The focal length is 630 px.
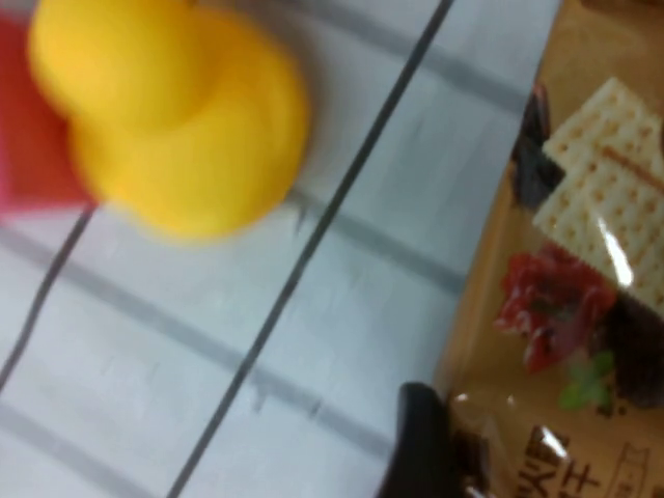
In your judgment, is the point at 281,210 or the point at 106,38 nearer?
the point at 106,38

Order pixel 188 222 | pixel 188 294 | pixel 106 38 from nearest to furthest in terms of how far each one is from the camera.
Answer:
1. pixel 106 38
2. pixel 188 222
3. pixel 188 294

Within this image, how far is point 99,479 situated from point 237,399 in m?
0.04

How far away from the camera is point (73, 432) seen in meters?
0.16

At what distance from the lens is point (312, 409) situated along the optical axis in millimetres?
145

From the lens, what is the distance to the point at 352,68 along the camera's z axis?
14.1 cm

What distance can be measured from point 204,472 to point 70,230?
0.219ft

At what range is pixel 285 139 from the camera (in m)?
0.13

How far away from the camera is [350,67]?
14.1cm

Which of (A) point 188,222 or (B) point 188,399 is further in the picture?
(B) point 188,399

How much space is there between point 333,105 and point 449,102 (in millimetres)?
26

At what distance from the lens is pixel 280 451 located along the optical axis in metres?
0.15

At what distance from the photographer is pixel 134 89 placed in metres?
0.11

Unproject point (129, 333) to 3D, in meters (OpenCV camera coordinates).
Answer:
(-0.049, 0.017, 0.154)

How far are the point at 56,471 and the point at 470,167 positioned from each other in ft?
0.40

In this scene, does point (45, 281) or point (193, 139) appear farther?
point (45, 281)

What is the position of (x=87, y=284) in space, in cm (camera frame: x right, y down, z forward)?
(-5.9, 0.5, 15.5)

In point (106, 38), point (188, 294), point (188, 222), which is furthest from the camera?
point (188, 294)

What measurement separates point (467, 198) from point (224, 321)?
2.47 inches

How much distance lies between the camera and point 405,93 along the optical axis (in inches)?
5.47

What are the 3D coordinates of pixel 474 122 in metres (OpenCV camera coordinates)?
(0.032, -0.030, 0.137)

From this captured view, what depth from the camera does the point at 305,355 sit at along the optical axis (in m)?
0.14

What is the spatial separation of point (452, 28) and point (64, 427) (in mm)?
131
